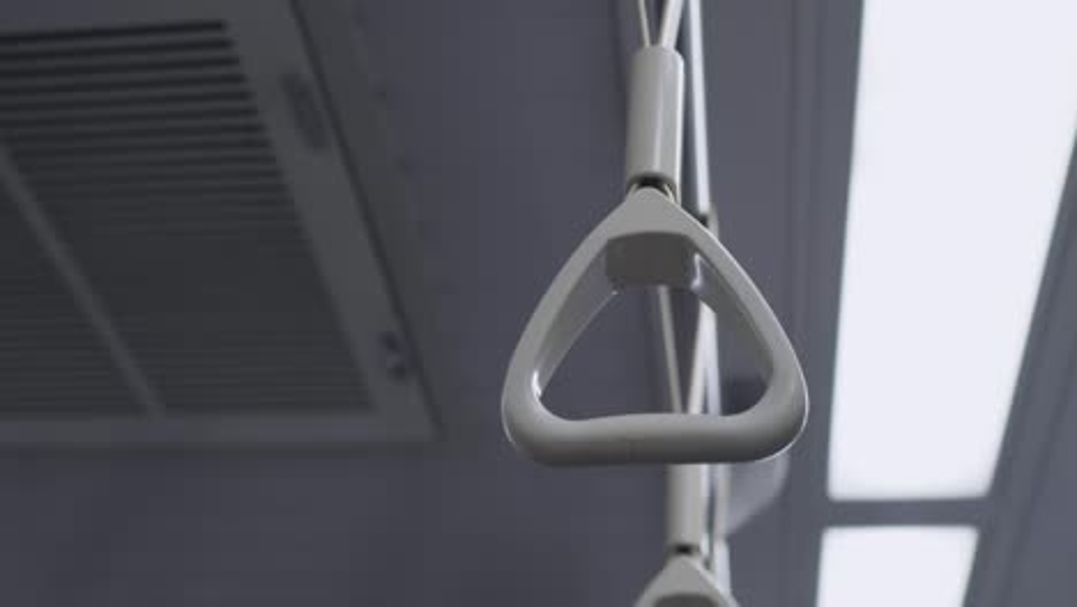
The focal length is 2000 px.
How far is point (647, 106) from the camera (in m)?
0.959
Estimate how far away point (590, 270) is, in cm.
89.5
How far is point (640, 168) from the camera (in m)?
0.929
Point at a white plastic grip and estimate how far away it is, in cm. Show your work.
Pixel: (638, 265)
Endpoints: (528, 323), (804, 382)
Apparent size = √((804 − 528)² + (382 − 323)²) = 282 px
Actual size ≈ 12.3 cm
Depth = focal length × actual size ÷ apparent size = 2000 × 12.3 ÷ 282 = 87.2 cm
